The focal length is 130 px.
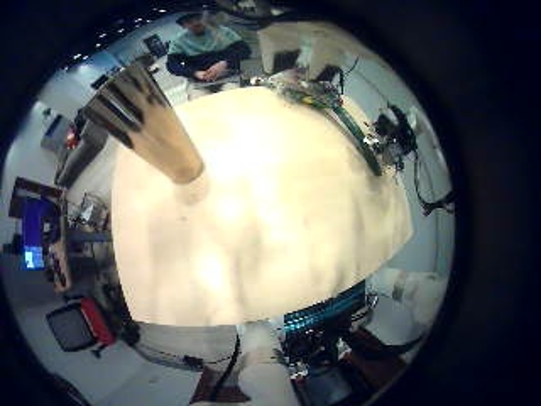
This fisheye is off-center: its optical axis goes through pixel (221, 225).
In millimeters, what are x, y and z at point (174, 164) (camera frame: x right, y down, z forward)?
(-98, -122, 231)

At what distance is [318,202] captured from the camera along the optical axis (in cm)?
26.6

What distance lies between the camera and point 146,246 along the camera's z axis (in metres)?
0.325

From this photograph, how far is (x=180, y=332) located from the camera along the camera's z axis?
1.009 metres

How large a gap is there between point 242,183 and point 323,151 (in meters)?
0.272

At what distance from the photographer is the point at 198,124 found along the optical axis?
338 mm

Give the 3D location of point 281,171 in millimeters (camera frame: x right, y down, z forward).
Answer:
(146, -135, 287)

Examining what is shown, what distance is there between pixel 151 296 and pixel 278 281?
13.88 inches

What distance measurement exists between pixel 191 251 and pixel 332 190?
0.399 meters

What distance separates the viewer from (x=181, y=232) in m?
0.311

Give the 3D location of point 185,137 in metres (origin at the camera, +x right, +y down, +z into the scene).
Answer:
(-0.073, -0.166, 0.205)

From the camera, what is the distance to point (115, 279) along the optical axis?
3.586 ft

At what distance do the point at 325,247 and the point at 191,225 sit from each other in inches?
13.23

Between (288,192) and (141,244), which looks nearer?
(288,192)

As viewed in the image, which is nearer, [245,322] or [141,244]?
[245,322]

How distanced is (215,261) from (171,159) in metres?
0.238

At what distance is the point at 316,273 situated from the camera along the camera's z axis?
0.252 m

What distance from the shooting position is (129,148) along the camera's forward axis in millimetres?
154

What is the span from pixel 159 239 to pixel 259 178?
0.304m

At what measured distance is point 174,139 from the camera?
0.183 meters
